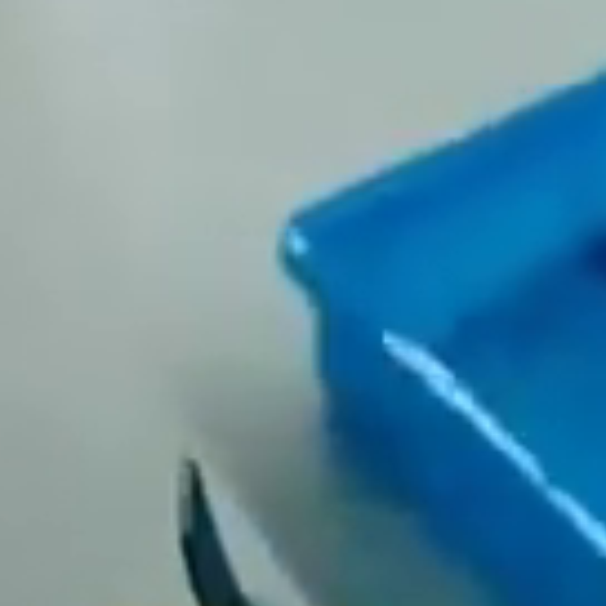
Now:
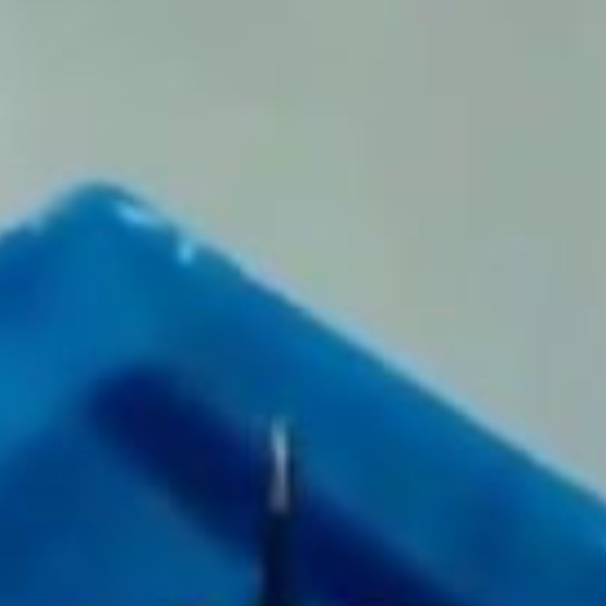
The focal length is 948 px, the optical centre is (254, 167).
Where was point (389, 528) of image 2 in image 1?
out of view
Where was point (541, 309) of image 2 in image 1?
out of view
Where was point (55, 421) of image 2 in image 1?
[562, 266]
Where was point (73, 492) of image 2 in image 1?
[581, 324]
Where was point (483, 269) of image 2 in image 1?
out of view
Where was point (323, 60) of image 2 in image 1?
out of view
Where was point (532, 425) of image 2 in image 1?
out of view
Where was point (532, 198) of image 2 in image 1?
out of view
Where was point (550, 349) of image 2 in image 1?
out of view
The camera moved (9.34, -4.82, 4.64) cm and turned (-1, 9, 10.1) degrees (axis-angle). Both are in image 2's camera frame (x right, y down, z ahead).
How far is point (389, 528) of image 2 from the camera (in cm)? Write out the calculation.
Same point in image 1: out of view, so can't triangulate
Depth ≈ 17.0 cm
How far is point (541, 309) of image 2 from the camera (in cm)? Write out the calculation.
Same point in image 1: out of view, so can't triangulate
Depth ≈ 23.0 cm
